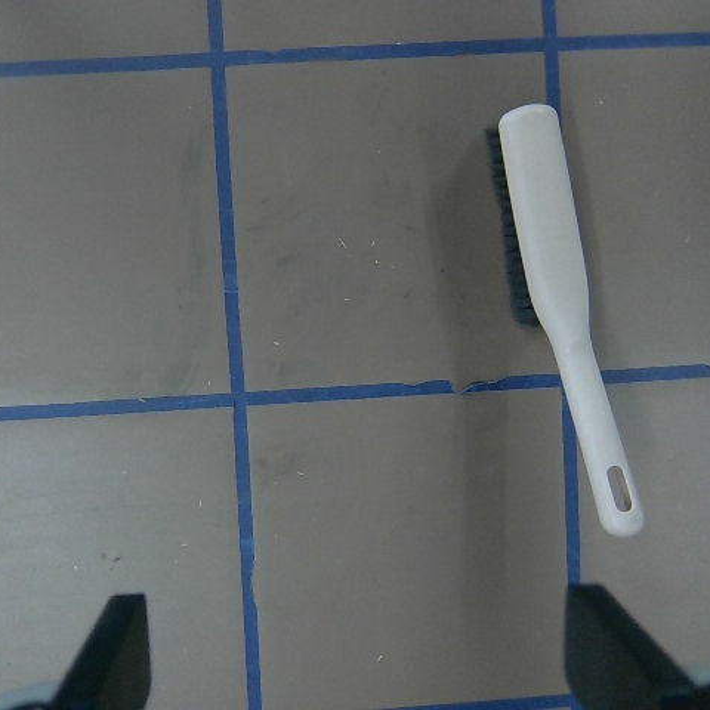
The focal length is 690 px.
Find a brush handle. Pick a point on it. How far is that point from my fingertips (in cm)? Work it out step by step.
Where the fingertips would meet: at (351, 604), depth ≈ 16.0 cm
Brush handle: at (601, 444), depth ≈ 41.8 cm
Forward = object depth - fingertip depth = 41.8 - 16.0 = 25.8 cm
Right of the fingertips ≈ 17.2 cm
Down from the fingertips ≈ -0.5 cm
Total distance = sqrt(forward^2 + right^2 + down^2) = sqrt(25.8^2 + 17.2^2 + (-0.5)^2) = 31.0 cm
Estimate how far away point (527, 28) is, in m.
0.481
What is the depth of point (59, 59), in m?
0.472
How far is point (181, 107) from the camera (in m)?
0.475
